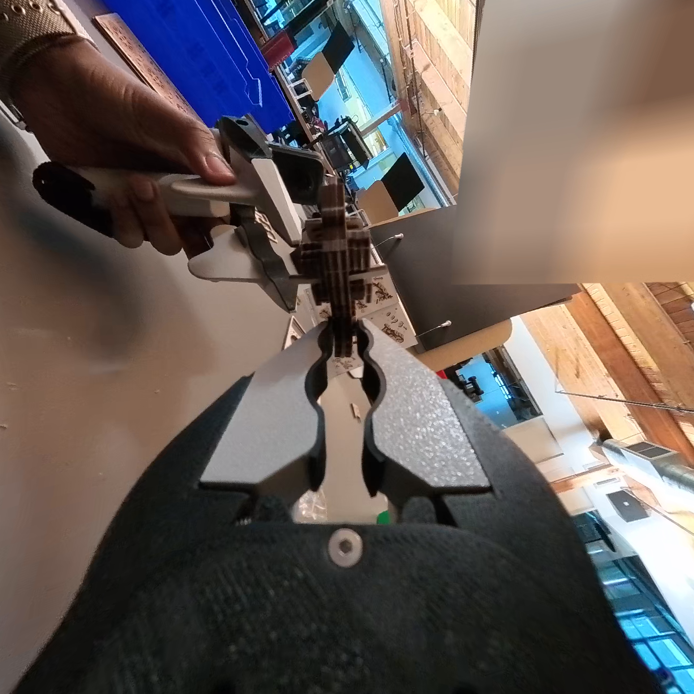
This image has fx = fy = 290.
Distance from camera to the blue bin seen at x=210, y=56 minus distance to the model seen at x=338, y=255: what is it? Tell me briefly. by 12.4 inches
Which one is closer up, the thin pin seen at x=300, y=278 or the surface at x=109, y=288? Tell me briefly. Closer: the thin pin seen at x=300, y=278
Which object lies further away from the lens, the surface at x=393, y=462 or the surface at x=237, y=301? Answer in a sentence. The surface at x=237, y=301 is the farther one.
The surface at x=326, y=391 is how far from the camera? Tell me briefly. Depth: 17.9 inches.
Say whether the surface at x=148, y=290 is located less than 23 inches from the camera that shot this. Yes.
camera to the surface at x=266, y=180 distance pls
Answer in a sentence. It's 6.3 inches away.
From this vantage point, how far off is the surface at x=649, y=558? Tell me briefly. 187.6 inches from the camera.
